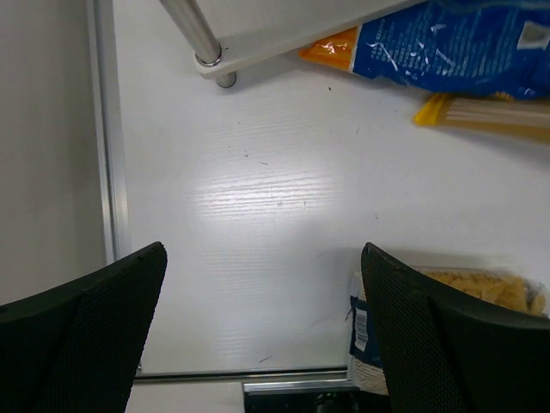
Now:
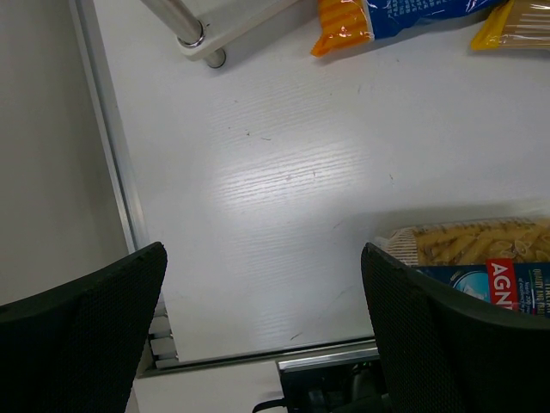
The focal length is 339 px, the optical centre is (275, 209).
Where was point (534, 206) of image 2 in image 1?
[502, 262]
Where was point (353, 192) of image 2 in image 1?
[340, 226]
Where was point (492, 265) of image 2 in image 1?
hidden
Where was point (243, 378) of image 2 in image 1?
[206, 396]
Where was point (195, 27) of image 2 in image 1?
[215, 49]
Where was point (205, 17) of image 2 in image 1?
[225, 41]
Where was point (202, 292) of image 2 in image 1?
[177, 305]
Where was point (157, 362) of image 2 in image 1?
hidden
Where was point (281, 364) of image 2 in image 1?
[246, 386]
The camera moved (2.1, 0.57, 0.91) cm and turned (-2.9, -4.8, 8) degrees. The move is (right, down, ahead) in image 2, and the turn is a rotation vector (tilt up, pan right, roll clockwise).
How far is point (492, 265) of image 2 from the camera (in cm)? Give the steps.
Same point in image 1: hidden, so can't triangulate
Depth ≈ 29.7 cm
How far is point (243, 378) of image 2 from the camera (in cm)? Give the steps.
Same point in image 1: (206, 396)
Lens distortion: small
Corrected for the turn = (206, 396) rotated by (2.9, 4.8, -8) degrees = (261, 378)
Parallax in x = 261 - 243 = 18 px
Pixels from centre = 261 - 275 = -14 px
Depth = (focal length * move right - pixels from centre * move ahead) / parallax = (339 * 2.1 - (-14) * 0.91) / 18 = (711.9 - (-12.74)) / 18 = 724.64 / 18 = 40.3 cm
